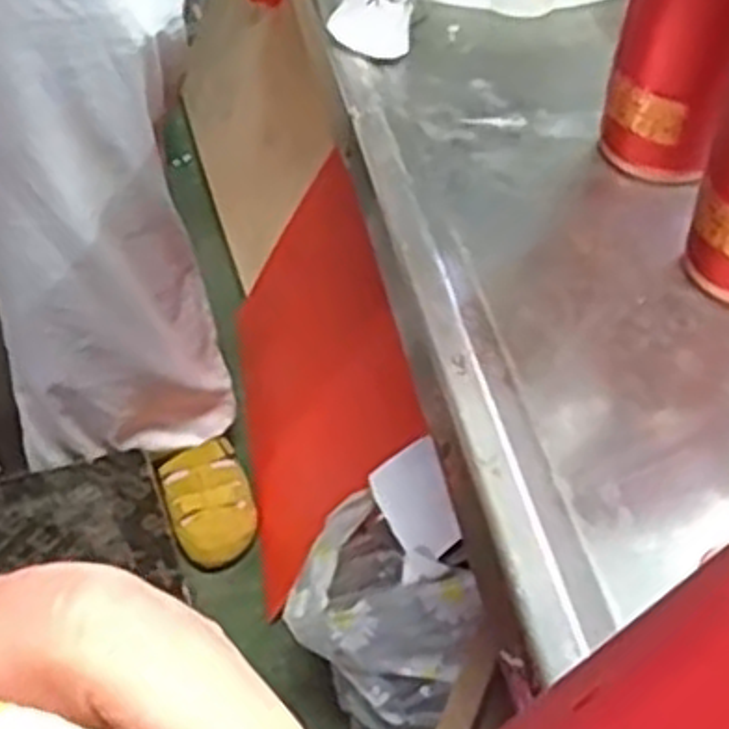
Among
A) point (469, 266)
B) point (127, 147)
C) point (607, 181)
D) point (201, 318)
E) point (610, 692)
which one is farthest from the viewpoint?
point (201, 318)

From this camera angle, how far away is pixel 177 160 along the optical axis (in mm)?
1854

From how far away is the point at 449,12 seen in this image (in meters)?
0.843

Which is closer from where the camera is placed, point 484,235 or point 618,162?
point 484,235

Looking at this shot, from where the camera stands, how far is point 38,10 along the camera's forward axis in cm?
79.3

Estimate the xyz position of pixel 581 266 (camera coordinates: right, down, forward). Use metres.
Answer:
(0.121, -0.055, 0.634)

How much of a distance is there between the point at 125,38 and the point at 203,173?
100.8cm

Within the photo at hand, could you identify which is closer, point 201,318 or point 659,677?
point 659,677

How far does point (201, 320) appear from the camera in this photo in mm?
1213

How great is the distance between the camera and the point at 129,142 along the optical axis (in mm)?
919

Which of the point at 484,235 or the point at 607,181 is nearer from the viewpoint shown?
the point at 484,235

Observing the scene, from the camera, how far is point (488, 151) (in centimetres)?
71.8

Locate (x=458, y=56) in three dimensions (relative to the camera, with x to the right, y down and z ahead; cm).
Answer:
(6.8, -22.3, 81.2)

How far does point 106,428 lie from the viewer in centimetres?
120.1

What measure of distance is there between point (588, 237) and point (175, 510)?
0.747 m

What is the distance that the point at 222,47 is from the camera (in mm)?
1830

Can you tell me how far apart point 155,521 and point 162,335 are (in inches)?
8.18

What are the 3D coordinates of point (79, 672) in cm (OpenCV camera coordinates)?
(-3.6, 3.8, 13.8)

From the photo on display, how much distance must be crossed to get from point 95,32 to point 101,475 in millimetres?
544

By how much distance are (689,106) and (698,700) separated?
56.8cm

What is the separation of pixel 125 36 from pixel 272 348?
2.079 ft

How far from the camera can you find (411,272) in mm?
613

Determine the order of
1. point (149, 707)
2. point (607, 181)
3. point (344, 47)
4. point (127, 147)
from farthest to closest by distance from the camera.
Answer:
point (127, 147) > point (344, 47) > point (607, 181) > point (149, 707)
